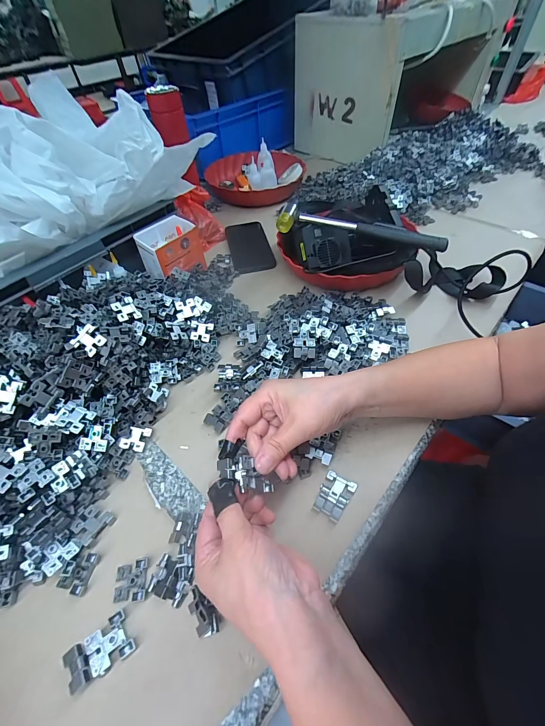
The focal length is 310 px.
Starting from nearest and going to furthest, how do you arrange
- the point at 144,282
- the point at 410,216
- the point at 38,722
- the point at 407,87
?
the point at 38,722 → the point at 144,282 → the point at 410,216 → the point at 407,87

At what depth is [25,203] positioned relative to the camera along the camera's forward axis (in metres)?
0.381

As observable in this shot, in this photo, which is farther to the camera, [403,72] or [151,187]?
[403,72]

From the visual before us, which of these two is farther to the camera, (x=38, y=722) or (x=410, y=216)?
(x=410, y=216)

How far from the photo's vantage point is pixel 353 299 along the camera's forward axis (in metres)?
0.494

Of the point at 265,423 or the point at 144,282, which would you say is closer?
the point at 265,423

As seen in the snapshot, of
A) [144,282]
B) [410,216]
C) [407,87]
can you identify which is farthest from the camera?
[407,87]

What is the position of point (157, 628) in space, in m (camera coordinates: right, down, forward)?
(-0.098, 0.226, 0.262)

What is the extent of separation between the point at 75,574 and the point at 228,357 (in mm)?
287

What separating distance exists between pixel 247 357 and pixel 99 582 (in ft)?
0.937

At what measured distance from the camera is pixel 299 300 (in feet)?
1.616

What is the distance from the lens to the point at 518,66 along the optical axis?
3.967 feet

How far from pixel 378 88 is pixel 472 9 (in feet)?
1.032

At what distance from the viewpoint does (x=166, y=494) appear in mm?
332

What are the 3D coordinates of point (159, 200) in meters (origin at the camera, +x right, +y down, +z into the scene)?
(-0.182, -0.262, 0.496)

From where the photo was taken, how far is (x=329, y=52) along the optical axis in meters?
0.748

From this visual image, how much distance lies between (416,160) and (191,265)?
0.606 m

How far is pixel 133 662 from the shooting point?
0.818 feet

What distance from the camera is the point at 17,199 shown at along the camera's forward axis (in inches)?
14.81

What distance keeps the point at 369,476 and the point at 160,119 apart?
0.744m

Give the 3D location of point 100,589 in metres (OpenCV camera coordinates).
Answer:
(-0.157, 0.206, 0.280)

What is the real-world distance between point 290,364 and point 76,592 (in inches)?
12.52

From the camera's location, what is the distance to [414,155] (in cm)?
73.5
